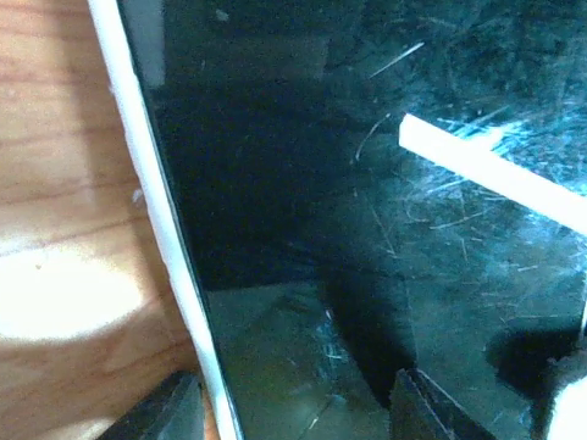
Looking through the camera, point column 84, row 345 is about 0.075 metres away.
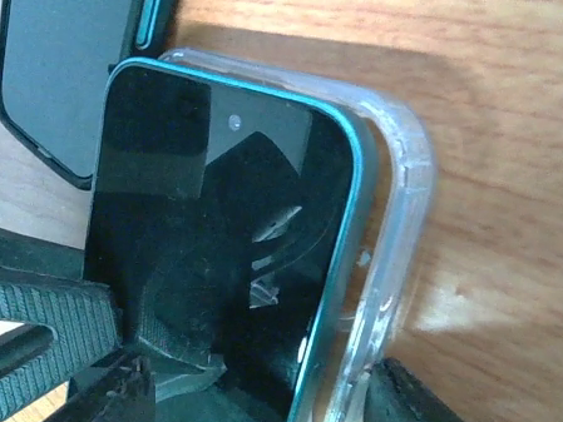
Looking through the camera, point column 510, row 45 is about 0.080 metres away.
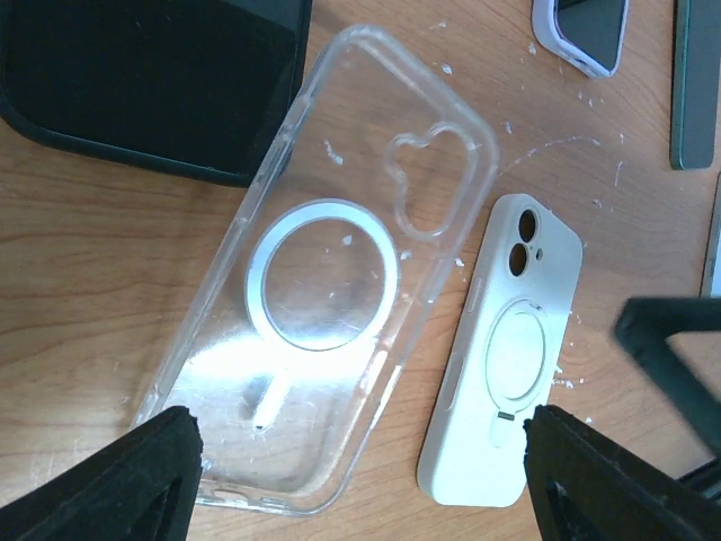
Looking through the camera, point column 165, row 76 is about 0.116 metres away.
